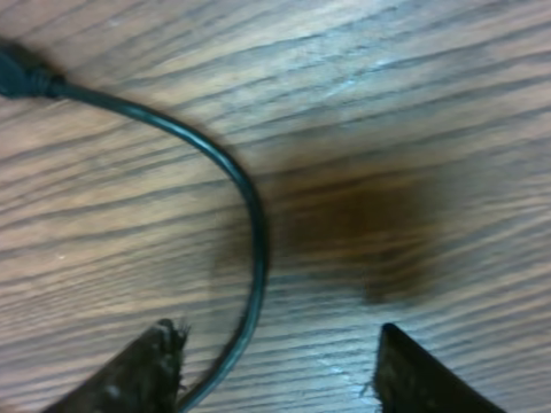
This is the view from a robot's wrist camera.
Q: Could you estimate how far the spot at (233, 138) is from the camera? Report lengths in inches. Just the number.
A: 4.4
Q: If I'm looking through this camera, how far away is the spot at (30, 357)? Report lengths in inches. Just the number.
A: 5.5
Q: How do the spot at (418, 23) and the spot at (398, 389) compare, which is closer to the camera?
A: spot at (398, 389)
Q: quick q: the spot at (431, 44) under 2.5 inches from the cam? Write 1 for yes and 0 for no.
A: 0
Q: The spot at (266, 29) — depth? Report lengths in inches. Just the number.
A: 4.2
